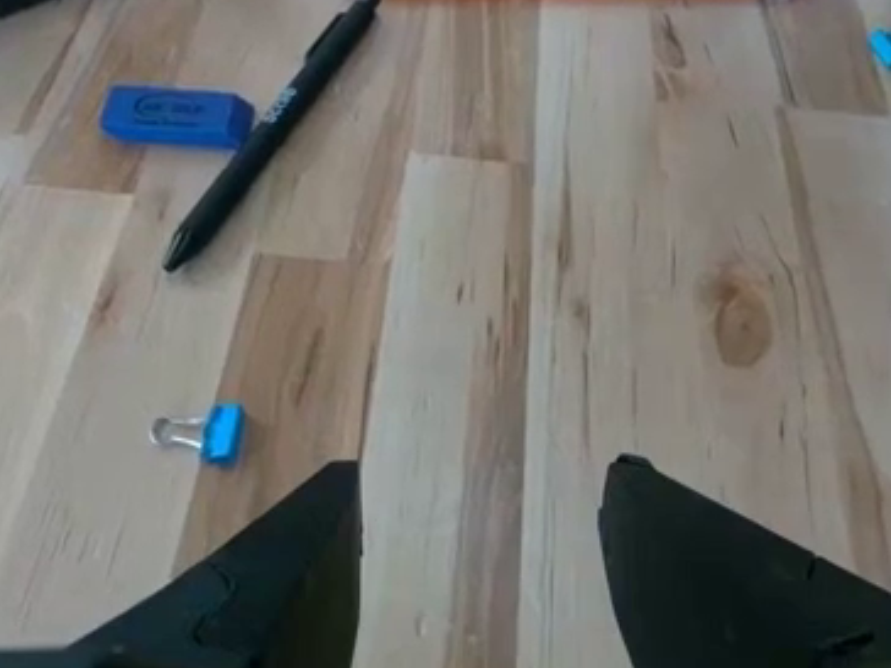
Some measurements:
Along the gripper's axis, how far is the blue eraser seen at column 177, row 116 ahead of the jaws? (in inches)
about 7 inches
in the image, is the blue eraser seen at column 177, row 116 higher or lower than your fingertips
higher
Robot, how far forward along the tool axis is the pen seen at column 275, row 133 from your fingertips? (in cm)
about 18 centimeters
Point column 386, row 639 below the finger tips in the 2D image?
yes
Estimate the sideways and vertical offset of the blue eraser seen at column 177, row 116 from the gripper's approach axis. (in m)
0.09 meters to the left / 0.04 meters up
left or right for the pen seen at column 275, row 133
left
